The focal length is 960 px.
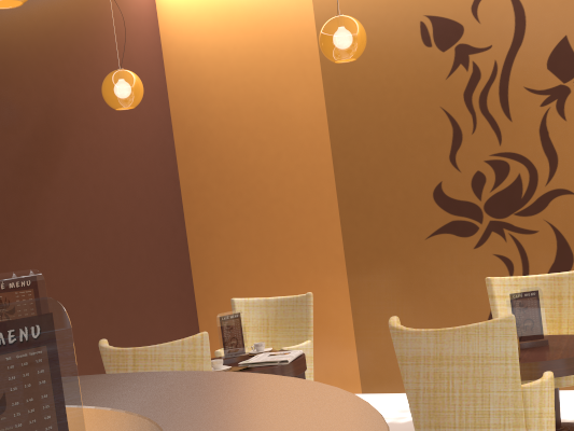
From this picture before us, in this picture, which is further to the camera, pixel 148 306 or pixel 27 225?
pixel 148 306

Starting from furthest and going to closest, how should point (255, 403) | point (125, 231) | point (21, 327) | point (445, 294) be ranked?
point (125, 231)
point (445, 294)
point (255, 403)
point (21, 327)

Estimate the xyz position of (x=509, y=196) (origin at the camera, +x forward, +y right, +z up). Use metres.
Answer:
(6.86, 1.61, 0.13)

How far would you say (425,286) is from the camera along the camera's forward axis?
724 centimetres

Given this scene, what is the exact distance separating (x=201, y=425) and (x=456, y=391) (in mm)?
2244

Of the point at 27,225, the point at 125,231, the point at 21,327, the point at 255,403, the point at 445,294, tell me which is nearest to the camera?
the point at 21,327

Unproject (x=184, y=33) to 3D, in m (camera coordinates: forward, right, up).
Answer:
(8.23, -0.87, 1.54)

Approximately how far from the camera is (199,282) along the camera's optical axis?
27.3 ft

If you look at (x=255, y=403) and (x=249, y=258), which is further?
(x=249, y=258)

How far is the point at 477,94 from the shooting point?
6.94 m

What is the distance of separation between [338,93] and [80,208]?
2178mm

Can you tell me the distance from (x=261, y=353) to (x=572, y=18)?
3.11 metres

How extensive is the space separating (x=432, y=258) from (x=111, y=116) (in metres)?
2.77

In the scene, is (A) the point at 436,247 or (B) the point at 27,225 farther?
(A) the point at 436,247

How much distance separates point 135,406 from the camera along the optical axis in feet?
8.91

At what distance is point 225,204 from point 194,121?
767 mm

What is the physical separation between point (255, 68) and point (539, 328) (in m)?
3.57

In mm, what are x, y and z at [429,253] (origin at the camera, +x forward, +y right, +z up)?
(7211, 1077, -290)

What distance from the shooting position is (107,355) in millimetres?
5296

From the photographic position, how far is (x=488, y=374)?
4.29 metres

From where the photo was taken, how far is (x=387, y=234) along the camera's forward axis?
7380mm

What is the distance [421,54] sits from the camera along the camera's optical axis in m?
7.14

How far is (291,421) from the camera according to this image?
2246 mm
